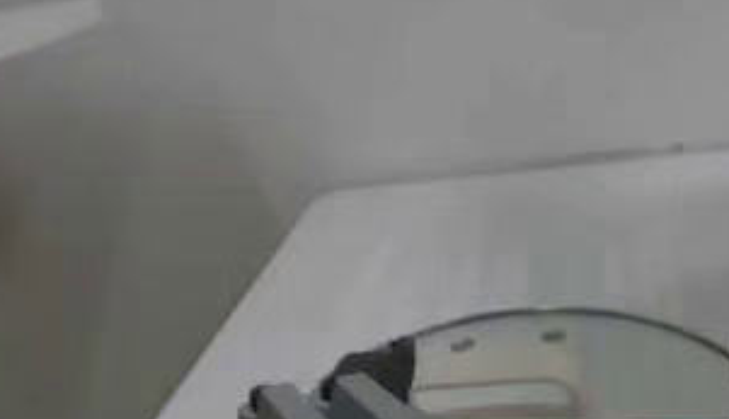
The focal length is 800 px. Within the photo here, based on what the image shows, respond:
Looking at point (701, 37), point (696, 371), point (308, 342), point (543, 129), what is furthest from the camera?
point (543, 129)

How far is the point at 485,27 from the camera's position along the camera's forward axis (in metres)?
0.677

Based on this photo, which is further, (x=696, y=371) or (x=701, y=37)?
(x=701, y=37)

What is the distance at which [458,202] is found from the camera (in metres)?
0.676

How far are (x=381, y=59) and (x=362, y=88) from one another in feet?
0.108

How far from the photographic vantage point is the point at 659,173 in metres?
0.645

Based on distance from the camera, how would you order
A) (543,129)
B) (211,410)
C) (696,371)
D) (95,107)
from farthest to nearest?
(95,107) → (543,129) → (211,410) → (696,371)

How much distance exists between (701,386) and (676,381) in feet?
0.043

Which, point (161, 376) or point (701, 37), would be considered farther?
point (161, 376)

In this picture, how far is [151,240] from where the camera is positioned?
2.777 ft

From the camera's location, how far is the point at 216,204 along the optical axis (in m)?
0.813

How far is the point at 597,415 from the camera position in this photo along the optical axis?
0.391 metres

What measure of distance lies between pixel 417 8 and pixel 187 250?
340mm

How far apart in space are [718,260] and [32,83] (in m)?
0.630

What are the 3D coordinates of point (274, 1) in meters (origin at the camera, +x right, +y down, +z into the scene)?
(-0.075, -0.181, 0.714)

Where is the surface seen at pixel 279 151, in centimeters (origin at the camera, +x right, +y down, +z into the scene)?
(-7.5, -5.5, 77.4)

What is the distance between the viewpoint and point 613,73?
66.5 centimetres

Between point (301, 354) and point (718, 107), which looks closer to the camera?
point (301, 354)

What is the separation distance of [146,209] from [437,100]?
0.310 meters

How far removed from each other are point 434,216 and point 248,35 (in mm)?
237

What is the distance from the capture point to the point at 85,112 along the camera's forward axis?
2.635 feet

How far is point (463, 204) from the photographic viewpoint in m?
0.674

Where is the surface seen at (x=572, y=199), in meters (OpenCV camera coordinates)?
(0.170, -0.007, 0.633)
